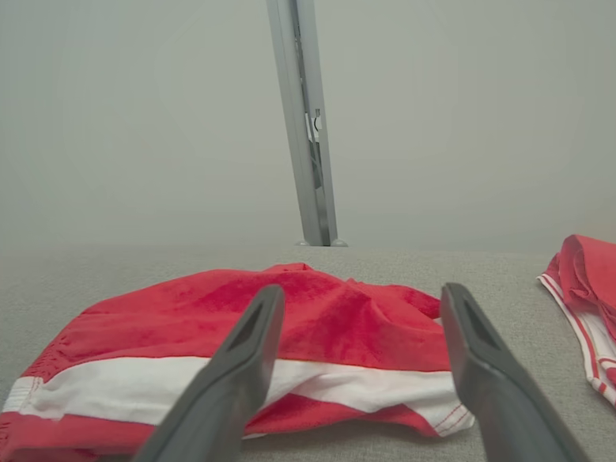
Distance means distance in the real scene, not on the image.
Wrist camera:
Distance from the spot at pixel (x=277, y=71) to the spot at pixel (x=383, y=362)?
64.0 cm.
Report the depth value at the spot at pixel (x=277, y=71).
73.9 cm.
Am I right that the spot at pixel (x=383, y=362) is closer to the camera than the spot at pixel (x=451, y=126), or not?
Yes.
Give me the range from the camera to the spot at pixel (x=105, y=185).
96.7 cm.
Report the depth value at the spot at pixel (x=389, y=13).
64.6 cm.
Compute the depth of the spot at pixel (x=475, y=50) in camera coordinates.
61.9 cm.
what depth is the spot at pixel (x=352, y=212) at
80.8 cm.
